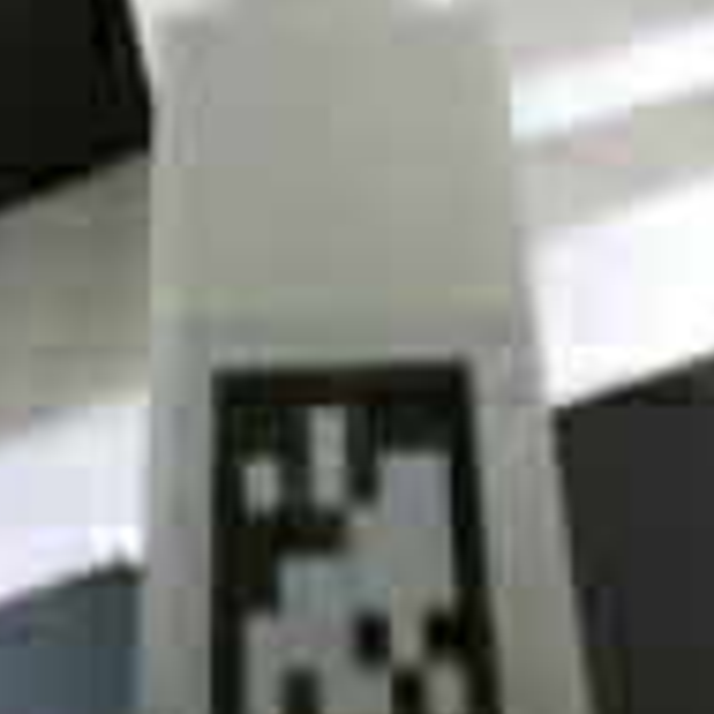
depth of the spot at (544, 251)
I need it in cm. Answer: 16.2
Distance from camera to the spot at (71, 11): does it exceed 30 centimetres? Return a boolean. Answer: false
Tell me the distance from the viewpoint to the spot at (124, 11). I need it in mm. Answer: 179
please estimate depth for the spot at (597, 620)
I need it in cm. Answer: 25.2
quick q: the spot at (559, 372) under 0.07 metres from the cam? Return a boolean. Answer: false
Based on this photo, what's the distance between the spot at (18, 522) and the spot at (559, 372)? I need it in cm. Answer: 8.3
